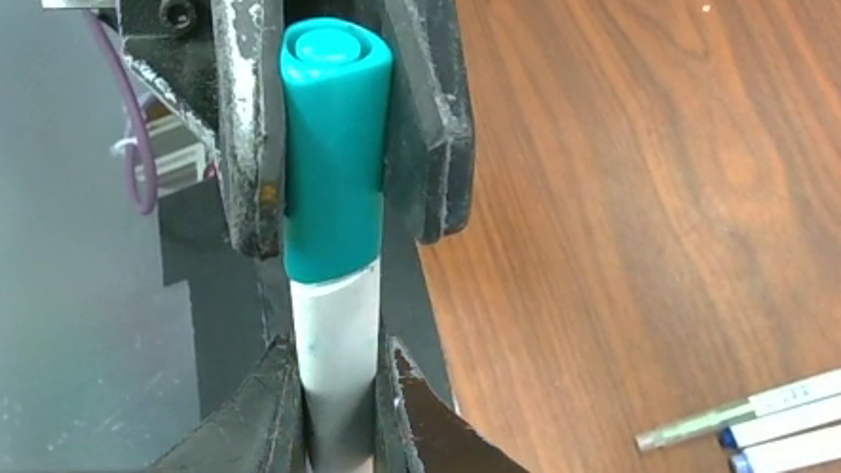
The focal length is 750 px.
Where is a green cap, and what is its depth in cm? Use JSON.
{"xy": [336, 65], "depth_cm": 7.5}
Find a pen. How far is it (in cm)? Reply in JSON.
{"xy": [834, 382], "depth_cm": 32.7}
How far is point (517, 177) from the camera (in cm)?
42.6
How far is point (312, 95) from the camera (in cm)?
7.5
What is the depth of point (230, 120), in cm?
7.5
